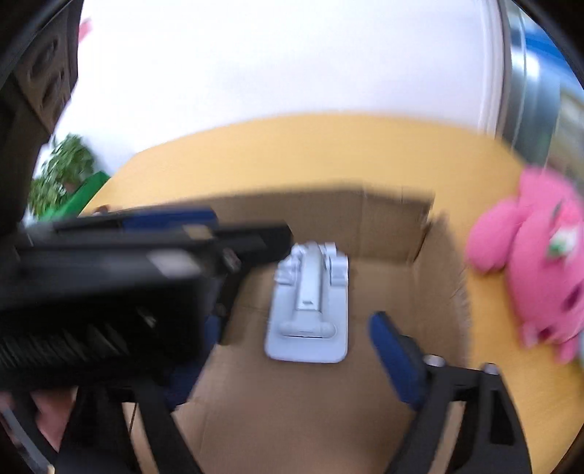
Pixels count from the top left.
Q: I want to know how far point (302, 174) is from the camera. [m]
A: The distance from the camera to point (302, 174) is 0.403 m.
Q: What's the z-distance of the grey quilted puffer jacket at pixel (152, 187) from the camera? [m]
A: I can't find the grey quilted puffer jacket in this picture.
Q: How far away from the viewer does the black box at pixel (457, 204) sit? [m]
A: I don't see the black box anywhere in the frame.
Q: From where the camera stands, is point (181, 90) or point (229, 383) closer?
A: Between point (181, 90) and point (229, 383), the lens is nearest to point (229, 383).
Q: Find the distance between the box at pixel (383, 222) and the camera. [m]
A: From the look of it, the box at pixel (383, 222) is 0.219 m from the camera.
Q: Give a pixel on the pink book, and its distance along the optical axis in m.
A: This image doesn't seem to have a pink book in it.
